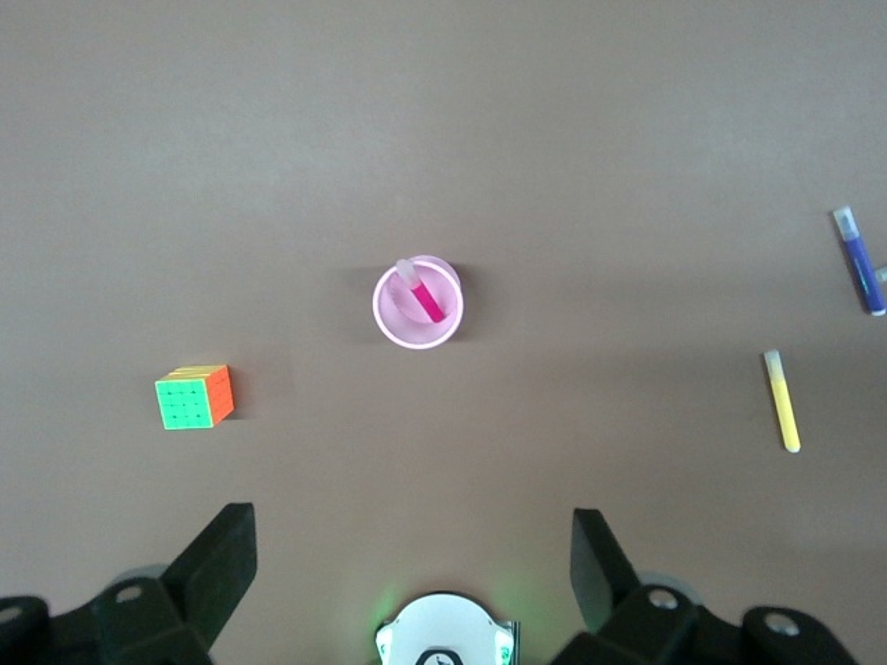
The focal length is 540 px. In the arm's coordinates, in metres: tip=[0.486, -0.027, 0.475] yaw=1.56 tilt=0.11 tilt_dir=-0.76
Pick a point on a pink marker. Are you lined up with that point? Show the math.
Pink marker: pixel (408, 273)
Spot straight below the gripper: (468, 323)
Gap right in the picture ~ -0.057 m
Gap up in the picture ~ 0.062 m
Picture right, in the arm's axes = (cos(yaw), sin(yaw)) = (cos(1.56), sin(1.56)) = (0.011, 1.000)
Picture up, in the arm's axes = (-sin(yaw), cos(yaw)) = (-1.000, 0.011)
Move = gap right * picture right + gap up * picture up = -0.057 * (0.011, 1.000) + 0.062 * (-1.000, 0.011) = (-0.063, -0.056) m
Target = tip + move = (0.486, -0.027) + (-0.063, -0.056) = (0.423, -0.083) m
Distance to move = sqrt((-0.063)**2 + (-0.056)**2) = 0.084 m
Lined up (within 0.02 m)? 0.084 >= 0.02, so no
